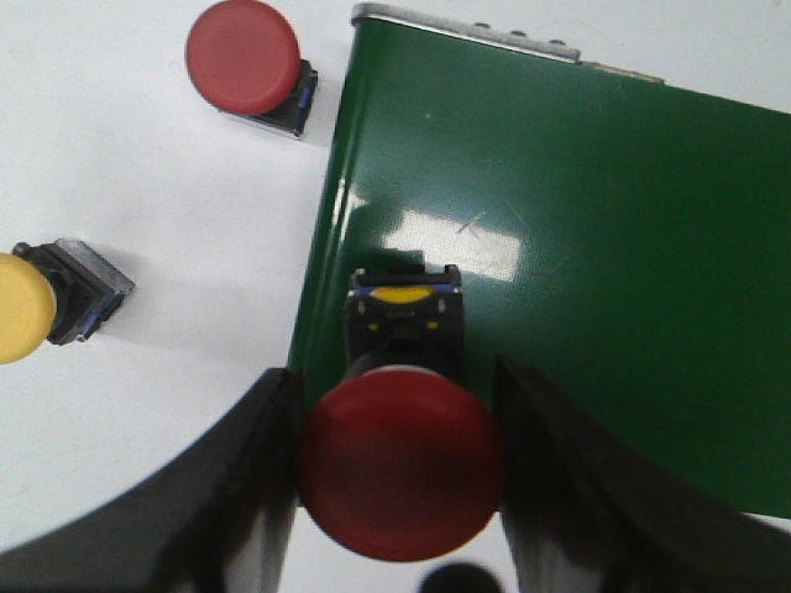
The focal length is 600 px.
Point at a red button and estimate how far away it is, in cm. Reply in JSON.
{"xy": [242, 50], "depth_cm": 20.4}
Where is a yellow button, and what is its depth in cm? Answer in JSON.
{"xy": [26, 290], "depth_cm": 20.7}
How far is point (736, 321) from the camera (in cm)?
22.7
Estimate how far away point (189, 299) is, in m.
0.284
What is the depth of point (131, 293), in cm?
28.3
